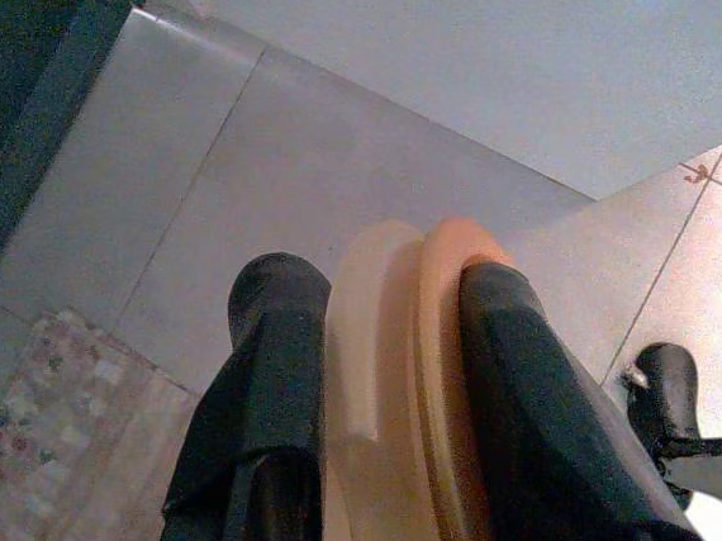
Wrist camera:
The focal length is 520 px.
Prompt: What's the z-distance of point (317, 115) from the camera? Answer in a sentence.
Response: It's 67.8 centimetres away.

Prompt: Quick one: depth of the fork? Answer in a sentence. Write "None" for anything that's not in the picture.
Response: None

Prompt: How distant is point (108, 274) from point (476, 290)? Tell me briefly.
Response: Around 72.5 centimetres, point to point.

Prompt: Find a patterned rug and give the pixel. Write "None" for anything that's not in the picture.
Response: (33, 442)

